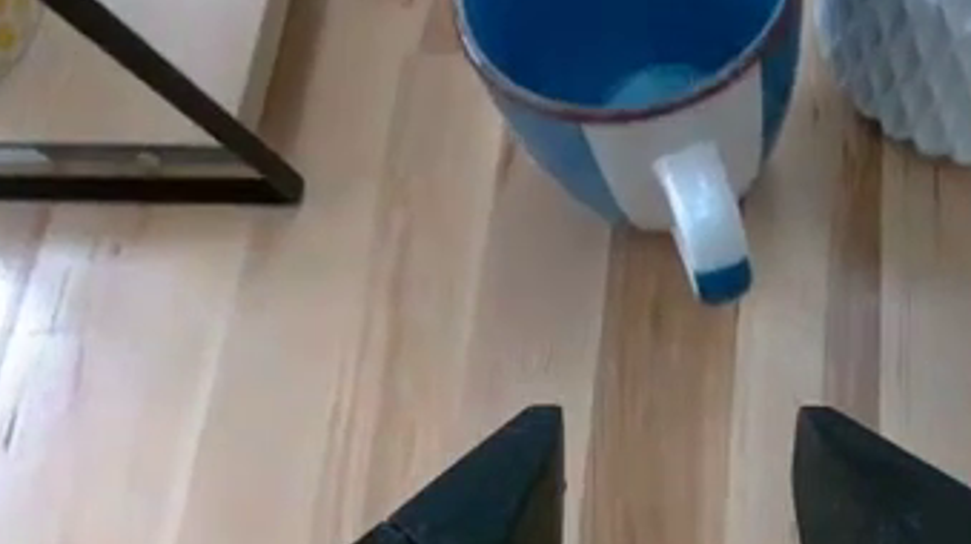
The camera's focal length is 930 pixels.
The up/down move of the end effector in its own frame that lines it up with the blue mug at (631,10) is 4cm up.
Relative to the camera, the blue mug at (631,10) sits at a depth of 28cm.
